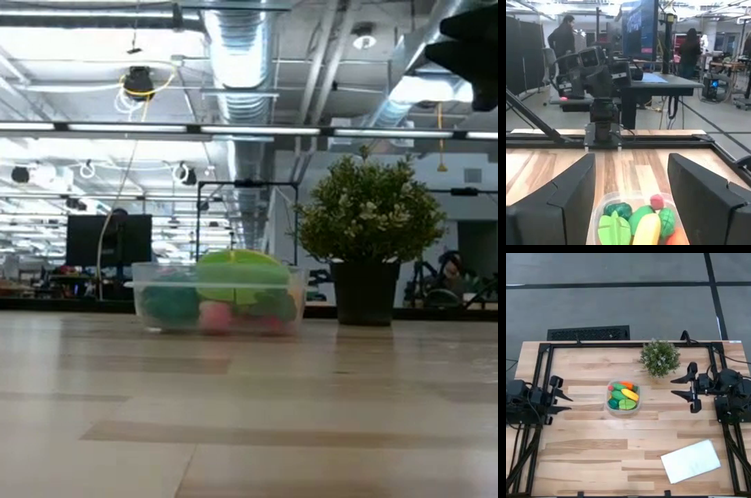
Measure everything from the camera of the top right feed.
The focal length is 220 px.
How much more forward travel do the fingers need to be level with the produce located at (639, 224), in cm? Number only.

16

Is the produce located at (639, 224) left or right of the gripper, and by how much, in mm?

right by 31

